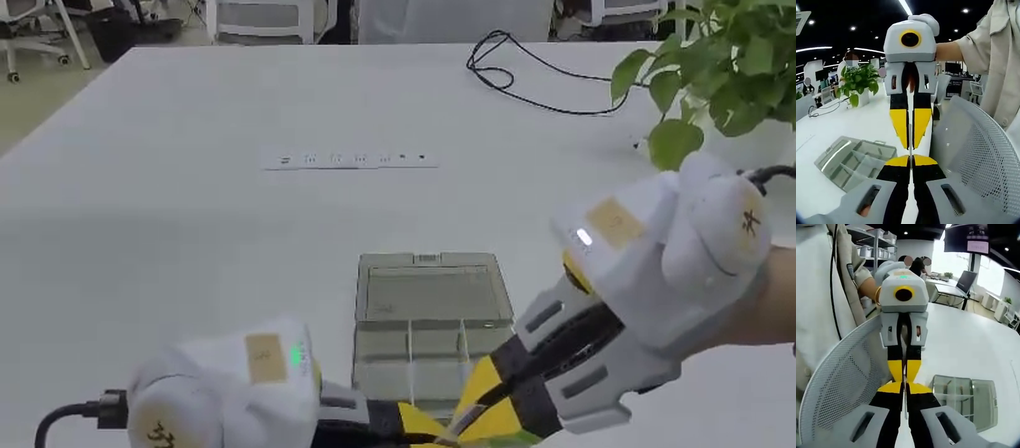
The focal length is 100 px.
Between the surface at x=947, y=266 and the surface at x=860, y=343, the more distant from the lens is the surface at x=947, y=266.
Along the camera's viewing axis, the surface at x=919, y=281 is 4.4 inches out.
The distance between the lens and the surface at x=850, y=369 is 7.0 inches.
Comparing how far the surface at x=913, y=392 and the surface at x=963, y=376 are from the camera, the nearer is the surface at x=913, y=392.
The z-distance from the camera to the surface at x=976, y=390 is 7.9 inches.
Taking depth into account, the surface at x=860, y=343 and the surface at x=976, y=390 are 13.3 inches apart.
